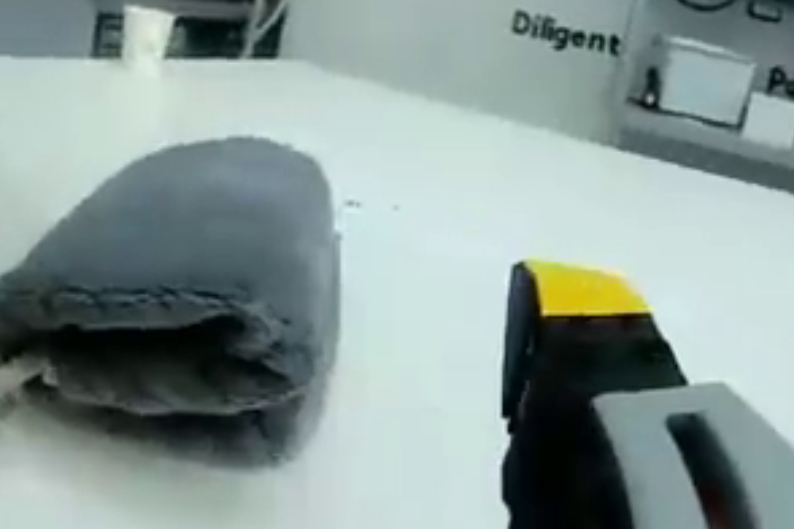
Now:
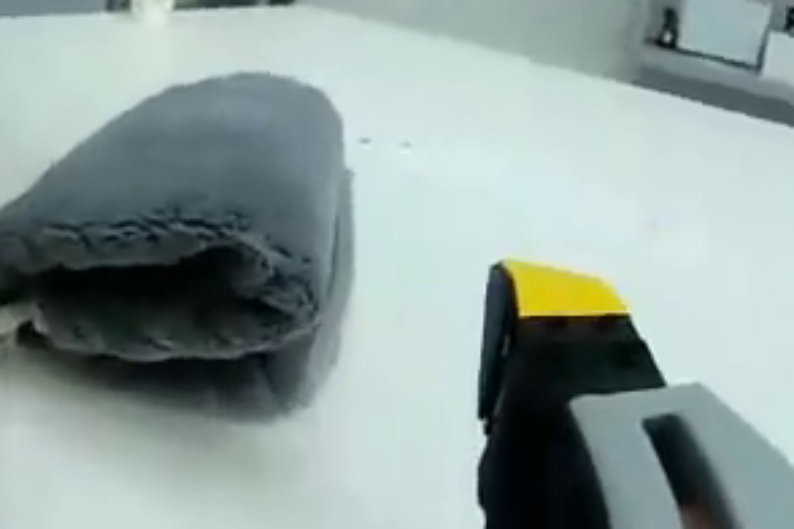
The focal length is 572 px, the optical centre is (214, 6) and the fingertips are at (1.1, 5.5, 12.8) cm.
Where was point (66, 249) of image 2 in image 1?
[80, 311]
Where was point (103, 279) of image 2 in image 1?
[113, 338]
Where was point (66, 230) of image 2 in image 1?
[82, 294]
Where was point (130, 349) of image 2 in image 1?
[136, 403]
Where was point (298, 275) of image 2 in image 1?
[298, 343]
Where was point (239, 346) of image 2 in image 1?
[237, 404]
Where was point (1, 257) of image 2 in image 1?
[13, 312]
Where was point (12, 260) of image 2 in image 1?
[24, 316]
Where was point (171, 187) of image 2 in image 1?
[184, 255]
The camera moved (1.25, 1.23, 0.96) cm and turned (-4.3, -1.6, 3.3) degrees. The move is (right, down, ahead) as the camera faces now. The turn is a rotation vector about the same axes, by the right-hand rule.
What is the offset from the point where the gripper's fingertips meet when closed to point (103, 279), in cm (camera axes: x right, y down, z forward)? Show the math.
In image 1: (113, 338)
Lens distortion: large, but it has little effect on this depth
With the camera's turn undone = (113, 338) rotated by (4.3, 1.6, -3.3) degrees = (150, 286)
Parallax in x = 150 - 103 = 47 px
Pixels from centre = 150 - 214 = -64 px
Depth = (focal length * move right - pixels from centre * move ahead) / parallax = (572 * 1.25 - (-64) * 0.96) / 47 = (715 - (-61.44)) / 47 = 776.44 / 47 = 16.5 cm
Right of the camera ≈ -3.5 cm
Down from the camera ≈ 8.7 cm
From the fingertips = (right, down, depth) - fingertips = (-3.5, 8.7, 16.5) - (1.1, 5.5, 12.8) = (-4.6, 3.2, 3.7) cm
Between the fingers? no
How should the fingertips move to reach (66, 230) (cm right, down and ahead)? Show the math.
In image 1: (82, 294)
Lens distortion: large, but it has little effect on this depth
With the camera's turn undone = (82, 294) rotated by (4.3, 1.6, -3.3) degrees = (118, 247)
Parallax in x = 118 - 66 = 52 px
Pixels from centre = 118 - 214 = -96 px
Depth = (focal length * move right - pixels from centre * move ahead) / parallax = (572 * 1.25 - (-96) * 0.96) / 52 = (715 - (-92.16)) / 52 = 807.16 / 52 = 15.5 cm
Right of the camera ≈ -4.4 cm
Down from the camera ≈ 6.6 cm
From the fingertips = (right, down, depth) - fingertips = (-4.4, 6.6, 15.5) - (1.1, 5.5, 12.8) = (-5.5, 1.1, 2.7) cm
Between the fingers? no
